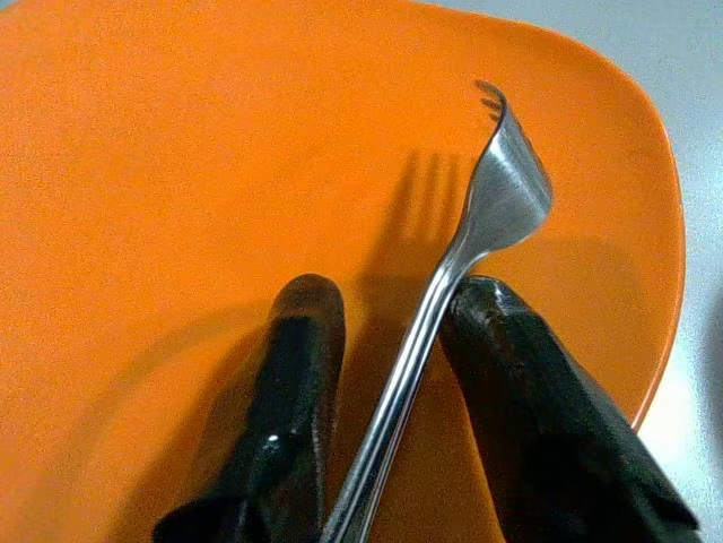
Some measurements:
more distant of the spot at pixel (214, 146) / the silver fork at (497, 198) - The spot at pixel (214, 146).
more distant of the spot at pixel (110, 295) / the spot at pixel (327, 135) - The spot at pixel (327, 135).
more distant of the spot at pixel (372, 322) / the spot at pixel (556, 355) - The spot at pixel (372, 322).
more distant of the spot at pixel (122, 343) / the spot at pixel (279, 342) - The spot at pixel (122, 343).
spatial distance the spot at pixel (122, 343) to the silver fork at (497, 198) - 10 centimeters.
direct distance the spot at pixel (279, 342)–the spot at pixel (556, 355) - 4 centimeters.
the spot at pixel (372, 322) → the spot at pixel (327, 135) length - 7 centimeters.
